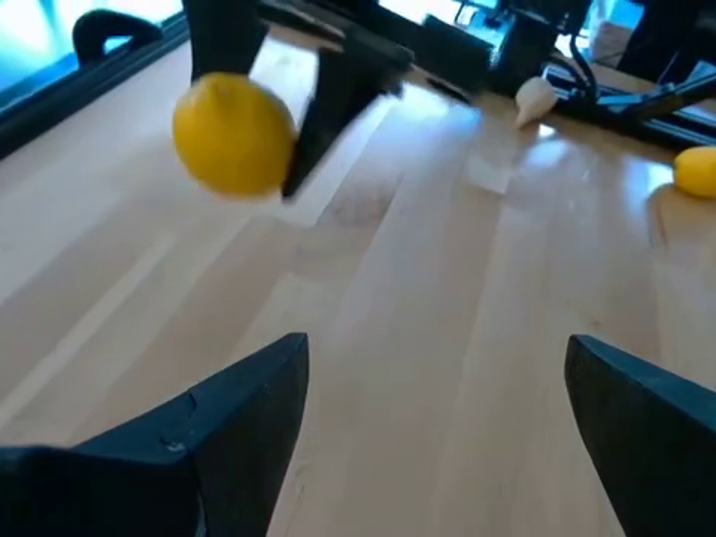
I can touch the yellow lemon at (233, 126) with my fingertips by moving 0.078 metres to the left, 0.045 metres up and 0.112 metres forward.
